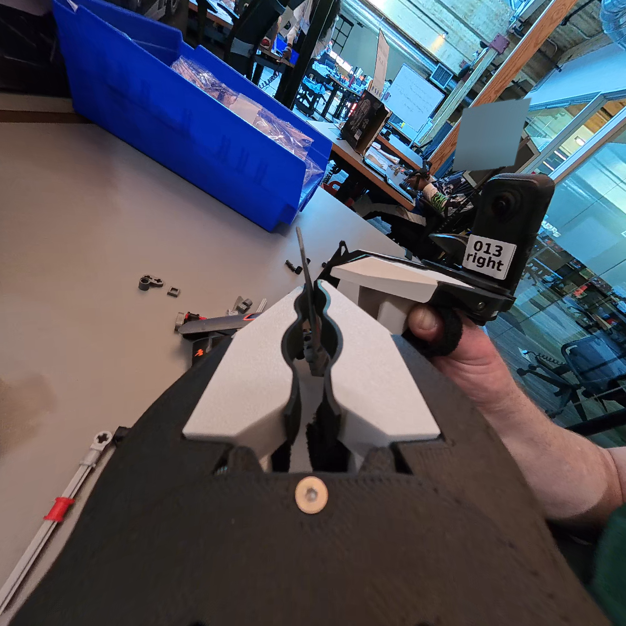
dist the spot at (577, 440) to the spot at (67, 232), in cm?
49.3 centimeters

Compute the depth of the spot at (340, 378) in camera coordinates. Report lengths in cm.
7.8 centimeters

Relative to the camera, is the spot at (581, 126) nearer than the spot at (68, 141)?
No

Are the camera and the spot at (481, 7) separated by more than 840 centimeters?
No

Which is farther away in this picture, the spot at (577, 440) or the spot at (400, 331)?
The spot at (577, 440)

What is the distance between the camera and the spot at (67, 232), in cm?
20.6 centimeters

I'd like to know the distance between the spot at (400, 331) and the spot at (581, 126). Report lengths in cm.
555.5 centimeters

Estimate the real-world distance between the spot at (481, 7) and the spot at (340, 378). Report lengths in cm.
747.1 centimeters

